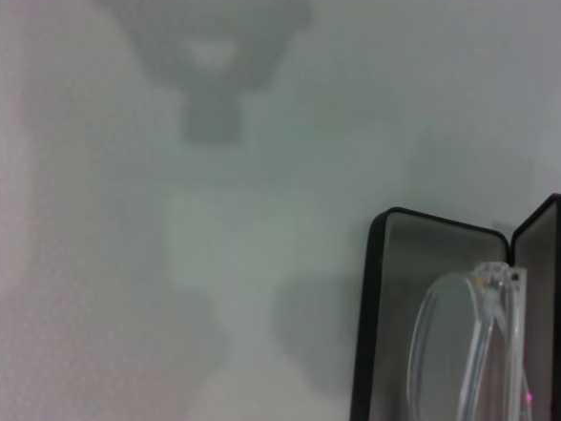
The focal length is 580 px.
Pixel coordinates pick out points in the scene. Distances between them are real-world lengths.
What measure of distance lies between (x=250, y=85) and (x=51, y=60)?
0.292 ft

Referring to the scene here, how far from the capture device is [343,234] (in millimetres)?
282

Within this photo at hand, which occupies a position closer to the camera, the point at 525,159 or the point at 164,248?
the point at 164,248

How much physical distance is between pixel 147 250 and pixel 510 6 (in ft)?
0.869

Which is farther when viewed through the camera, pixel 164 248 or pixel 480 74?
pixel 480 74

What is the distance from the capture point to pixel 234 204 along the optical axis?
267 millimetres

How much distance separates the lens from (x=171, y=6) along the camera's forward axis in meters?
0.280

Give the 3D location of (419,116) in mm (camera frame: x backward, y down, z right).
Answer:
(-314, -51, 75)

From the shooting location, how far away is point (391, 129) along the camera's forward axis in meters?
0.306

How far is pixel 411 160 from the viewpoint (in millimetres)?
305

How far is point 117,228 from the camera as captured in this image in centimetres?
24.7

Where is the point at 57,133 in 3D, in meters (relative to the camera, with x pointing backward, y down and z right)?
(-0.248, -0.033, -0.094)

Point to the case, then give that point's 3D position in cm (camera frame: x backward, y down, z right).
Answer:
(390, 304), at (-27.0, 4.4, 5.2)

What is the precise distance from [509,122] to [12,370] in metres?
0.282

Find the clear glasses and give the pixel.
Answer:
[455,363]

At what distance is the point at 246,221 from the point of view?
0.267 metres

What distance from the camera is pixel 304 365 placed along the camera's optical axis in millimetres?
261

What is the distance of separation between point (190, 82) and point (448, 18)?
0.161 metres
